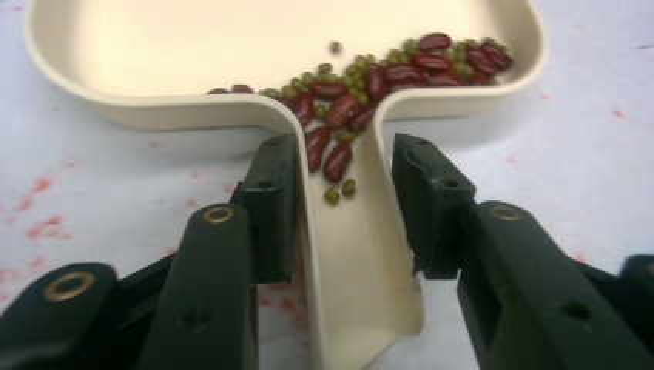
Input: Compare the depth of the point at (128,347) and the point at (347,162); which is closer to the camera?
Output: the point at (128,347)
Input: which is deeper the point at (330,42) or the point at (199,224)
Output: the point at (330,42)
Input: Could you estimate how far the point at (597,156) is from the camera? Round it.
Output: approx. 13 cm
